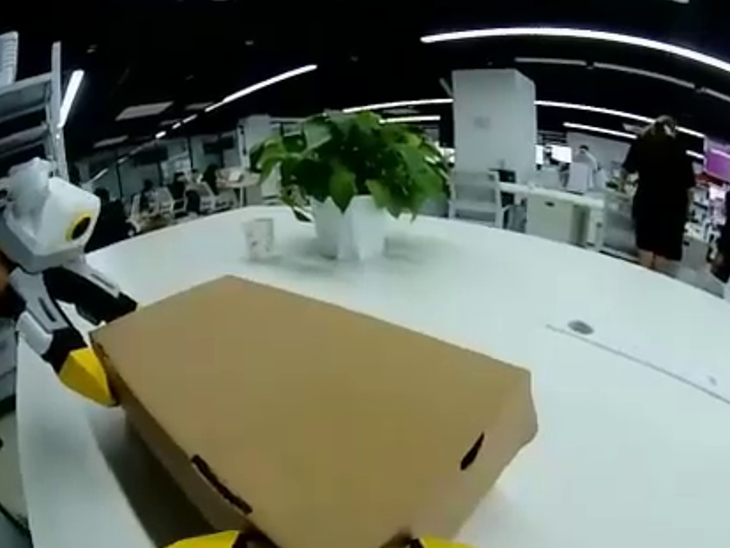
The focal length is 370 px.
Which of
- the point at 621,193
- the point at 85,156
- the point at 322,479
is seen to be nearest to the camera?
the point at 322,479

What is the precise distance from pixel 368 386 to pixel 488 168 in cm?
554.4

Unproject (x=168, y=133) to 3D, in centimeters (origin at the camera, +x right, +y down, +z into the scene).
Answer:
(-324.8, -265.6, 559.2)

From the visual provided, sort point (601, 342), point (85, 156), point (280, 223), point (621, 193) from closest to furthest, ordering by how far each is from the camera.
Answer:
1. point (601, 342)
2. point (280, 223)
3. point (621, 193)
4. point (85, 156)

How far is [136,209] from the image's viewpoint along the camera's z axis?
494.4 centimetres

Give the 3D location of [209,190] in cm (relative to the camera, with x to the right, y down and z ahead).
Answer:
(-231.3, -139.0, 532.8)

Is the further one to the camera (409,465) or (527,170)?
(527,170)

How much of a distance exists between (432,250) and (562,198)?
249.4cm

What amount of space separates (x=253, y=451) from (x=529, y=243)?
3.175ft

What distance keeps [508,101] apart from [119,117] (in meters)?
5.879

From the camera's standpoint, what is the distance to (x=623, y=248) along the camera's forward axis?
8.111 ft

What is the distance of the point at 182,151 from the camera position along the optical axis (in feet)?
18.901

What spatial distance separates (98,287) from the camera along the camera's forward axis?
0.275 meters

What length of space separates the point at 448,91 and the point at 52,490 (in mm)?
6356

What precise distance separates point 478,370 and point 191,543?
0.461 feet

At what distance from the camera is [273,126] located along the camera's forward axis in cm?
629.2

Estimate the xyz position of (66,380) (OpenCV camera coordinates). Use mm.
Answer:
(-203, 61, 187)

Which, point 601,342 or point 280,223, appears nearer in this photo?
point 601,342

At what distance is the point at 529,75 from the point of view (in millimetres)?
4844

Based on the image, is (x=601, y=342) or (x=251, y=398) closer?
(x=251, y=398)

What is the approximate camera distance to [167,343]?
0.684ft

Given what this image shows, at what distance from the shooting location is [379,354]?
0.602 feet

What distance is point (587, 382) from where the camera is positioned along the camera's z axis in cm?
32.7
